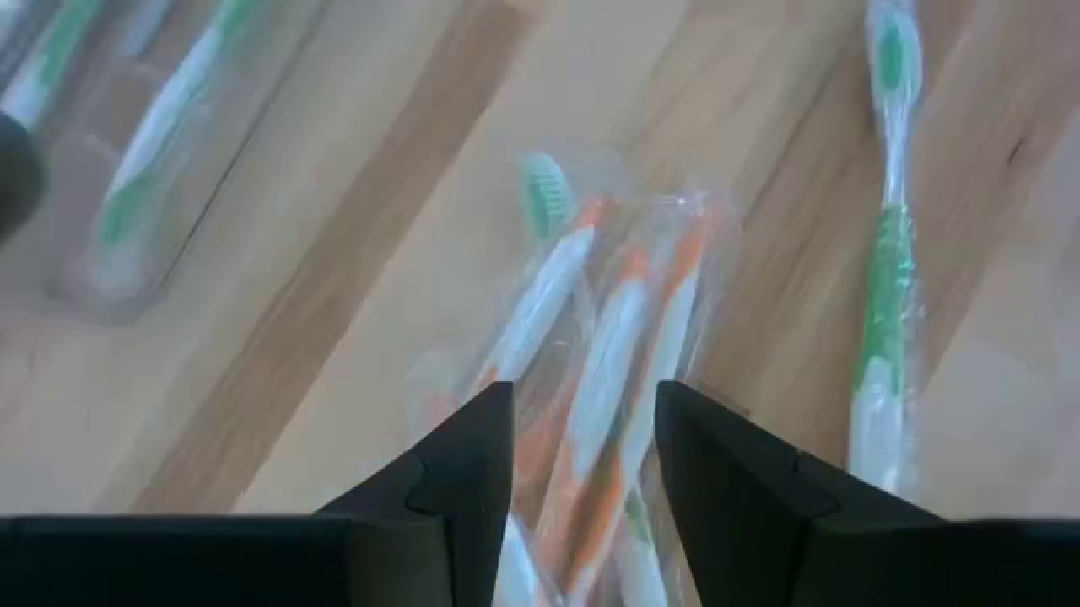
Query: I need the length of the toothbrush at column 594, row 407. Answer in centimeters.
Result: 10.3 cm.
Query: 2.6 cm wide hole, the toothbrush at column 594, row 407 pass or not
Result: Yep.
Query: Along the viewing direction, how far away is the toothbrush at column 594, row 407? Answer in centimeters.
Result: 16.8 cm.
